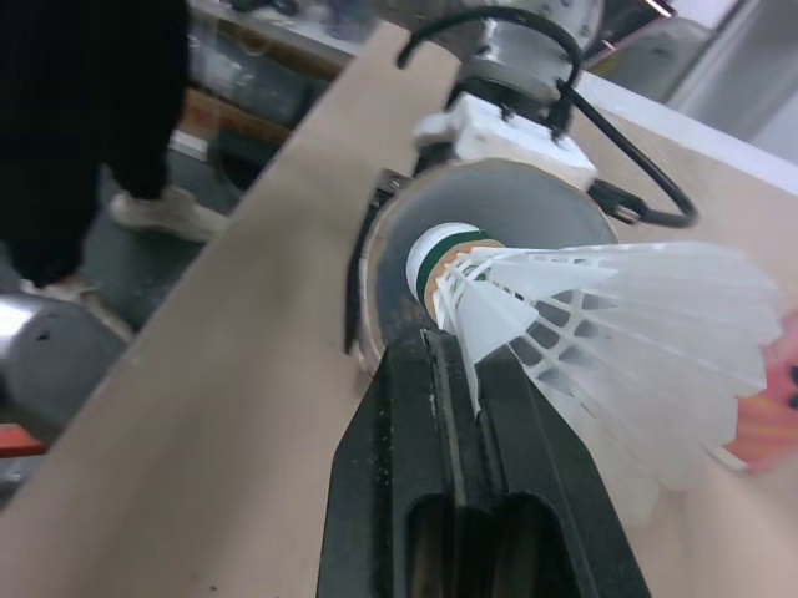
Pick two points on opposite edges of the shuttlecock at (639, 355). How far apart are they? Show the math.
Physical span ~ 8.1 cm
Edges: (464, 224), (736, 428)
Span in the image = sqrt((736 - 464)**2 + (428 - 224)**2) = 340 px
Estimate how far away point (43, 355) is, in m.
0.306
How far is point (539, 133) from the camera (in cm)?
19.5
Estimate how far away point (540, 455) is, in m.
0.061
